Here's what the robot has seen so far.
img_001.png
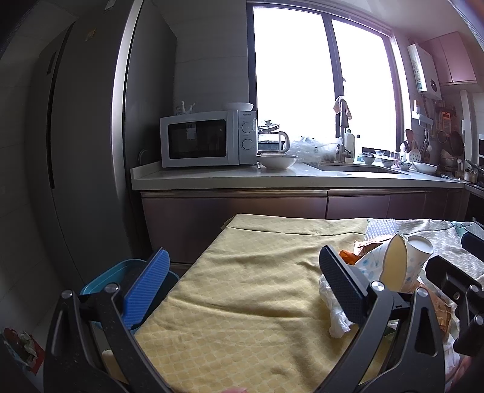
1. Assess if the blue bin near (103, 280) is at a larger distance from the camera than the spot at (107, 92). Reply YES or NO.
NO
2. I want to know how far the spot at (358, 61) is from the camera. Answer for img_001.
106.4 centimetres
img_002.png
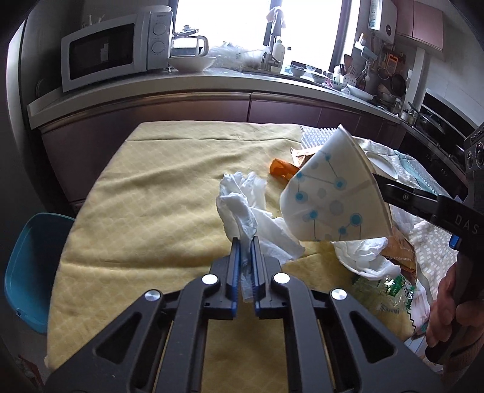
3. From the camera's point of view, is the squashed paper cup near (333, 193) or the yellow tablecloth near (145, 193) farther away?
The yellow tablecloth
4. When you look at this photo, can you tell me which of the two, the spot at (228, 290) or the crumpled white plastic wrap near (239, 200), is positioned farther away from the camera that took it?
The crumpled white plastic wrap near (239, 200)
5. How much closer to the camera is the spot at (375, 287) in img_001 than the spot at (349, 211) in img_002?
4.9 centimetres
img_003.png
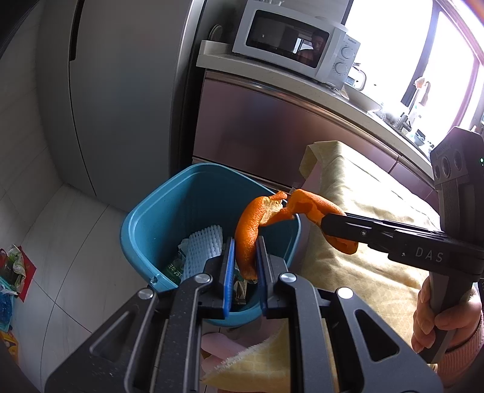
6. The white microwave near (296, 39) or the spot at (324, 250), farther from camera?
The white microwave near (296, 39)
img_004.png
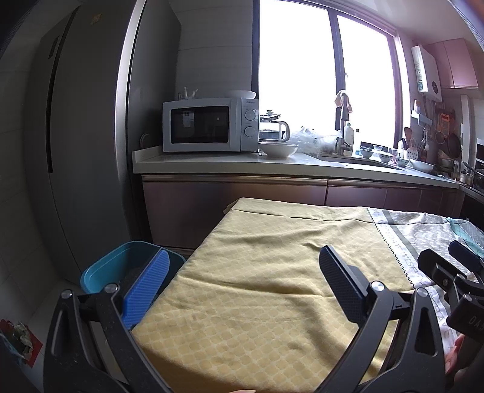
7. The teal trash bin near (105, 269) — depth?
30.3 centimetres
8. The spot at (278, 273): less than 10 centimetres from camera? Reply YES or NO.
NO
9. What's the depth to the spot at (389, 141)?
129.2 centimetres
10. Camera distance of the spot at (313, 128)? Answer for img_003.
51.5 centimetres
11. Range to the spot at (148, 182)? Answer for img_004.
65.8 centimetres
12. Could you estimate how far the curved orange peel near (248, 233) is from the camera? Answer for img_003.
12.3 centimetres
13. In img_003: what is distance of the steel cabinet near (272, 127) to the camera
54.2 centimetres
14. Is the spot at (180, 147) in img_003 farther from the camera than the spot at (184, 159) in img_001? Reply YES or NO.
NO
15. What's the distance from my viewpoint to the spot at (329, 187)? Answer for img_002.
12.0 centimetres
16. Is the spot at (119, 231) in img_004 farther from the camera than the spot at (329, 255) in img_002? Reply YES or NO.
YES
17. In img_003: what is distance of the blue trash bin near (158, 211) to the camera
24.0 centimetres
